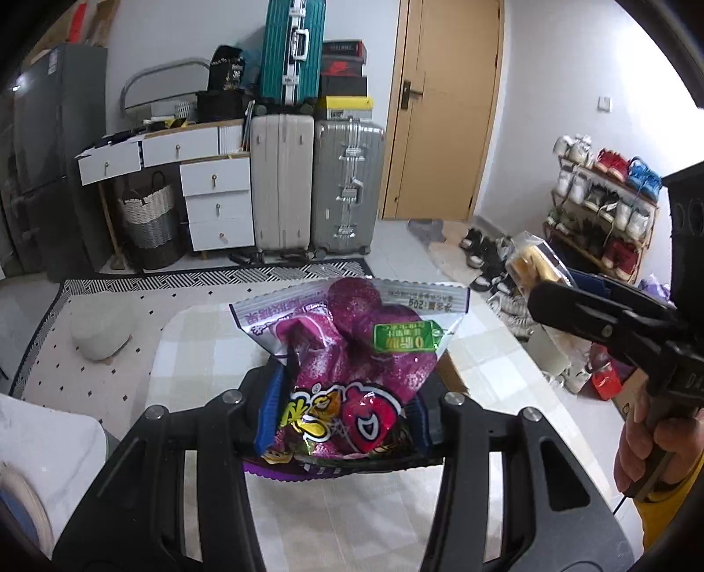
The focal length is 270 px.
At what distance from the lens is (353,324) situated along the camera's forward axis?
106 millimetres

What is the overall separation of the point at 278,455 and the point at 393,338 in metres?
0.068

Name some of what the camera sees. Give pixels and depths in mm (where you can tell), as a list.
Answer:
- checked table [352,519]
- shoe rack [607,211]
- purple candy bag [352,352]: 103 mm
- cracker pack [533,260]

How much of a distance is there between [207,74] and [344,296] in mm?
2031

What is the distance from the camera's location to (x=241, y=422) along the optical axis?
75 mm

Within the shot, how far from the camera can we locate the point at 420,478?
308mm

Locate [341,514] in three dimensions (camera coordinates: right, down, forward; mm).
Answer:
(-10, 308, 260)

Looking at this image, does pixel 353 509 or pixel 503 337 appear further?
pixel 503 337

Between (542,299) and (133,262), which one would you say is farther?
(133,262)

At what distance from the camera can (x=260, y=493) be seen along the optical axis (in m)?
0.273

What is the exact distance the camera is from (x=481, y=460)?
5.4cm

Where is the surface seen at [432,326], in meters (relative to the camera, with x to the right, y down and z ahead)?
(0.032, 0.017, 0.101)

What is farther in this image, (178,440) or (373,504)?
(373,504)

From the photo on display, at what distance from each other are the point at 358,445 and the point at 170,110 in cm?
214.4

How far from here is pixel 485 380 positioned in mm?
462

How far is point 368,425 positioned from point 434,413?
24mm

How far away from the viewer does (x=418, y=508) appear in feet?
0.873

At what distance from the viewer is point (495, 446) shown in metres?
0.067
